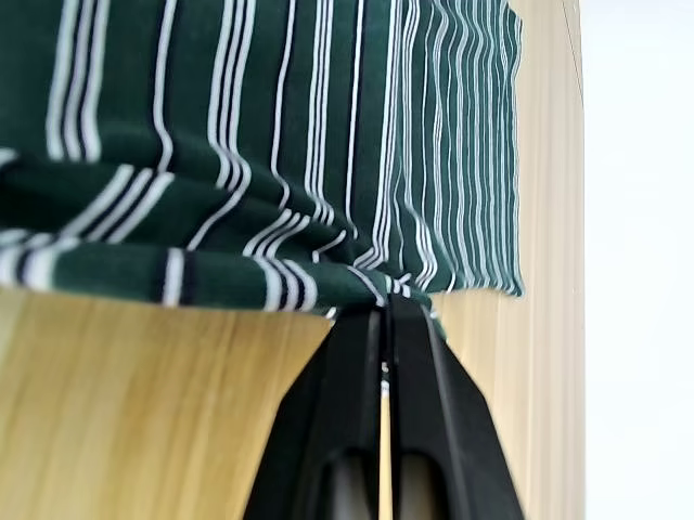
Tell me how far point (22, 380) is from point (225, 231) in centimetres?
5.9

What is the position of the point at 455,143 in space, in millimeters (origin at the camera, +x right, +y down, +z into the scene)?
(73, -98, 239)

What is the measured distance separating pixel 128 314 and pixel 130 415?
0.094ft

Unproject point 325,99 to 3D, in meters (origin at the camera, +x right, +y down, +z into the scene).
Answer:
(-0.012, -0.073, 0.134)

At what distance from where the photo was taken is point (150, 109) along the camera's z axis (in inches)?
3.43

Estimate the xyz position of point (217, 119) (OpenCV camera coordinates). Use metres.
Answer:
(-0.042, -0.048, 0.100)

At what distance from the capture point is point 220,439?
0.366 feet

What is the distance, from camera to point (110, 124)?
0.080m

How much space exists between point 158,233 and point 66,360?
0.128ft

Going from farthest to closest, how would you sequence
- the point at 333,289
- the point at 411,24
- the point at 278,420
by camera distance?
the point at 411,24 → the point at 333,289 → the point at 278,420

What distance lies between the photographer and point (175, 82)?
92 mm

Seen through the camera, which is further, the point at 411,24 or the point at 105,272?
the point at 411,24

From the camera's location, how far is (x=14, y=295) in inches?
2.99

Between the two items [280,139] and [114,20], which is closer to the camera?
[114,20]

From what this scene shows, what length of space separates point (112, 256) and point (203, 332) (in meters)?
0.040

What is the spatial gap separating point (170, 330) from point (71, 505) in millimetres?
48

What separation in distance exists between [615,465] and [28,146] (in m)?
0.796

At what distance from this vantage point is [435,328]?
0.078 metres

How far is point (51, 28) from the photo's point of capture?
0.237 feet

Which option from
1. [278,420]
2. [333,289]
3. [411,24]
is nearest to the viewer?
[278,420]

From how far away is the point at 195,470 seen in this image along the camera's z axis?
0.106m

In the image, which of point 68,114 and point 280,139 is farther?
point 280,139

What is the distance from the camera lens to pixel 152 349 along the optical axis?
0.320ft
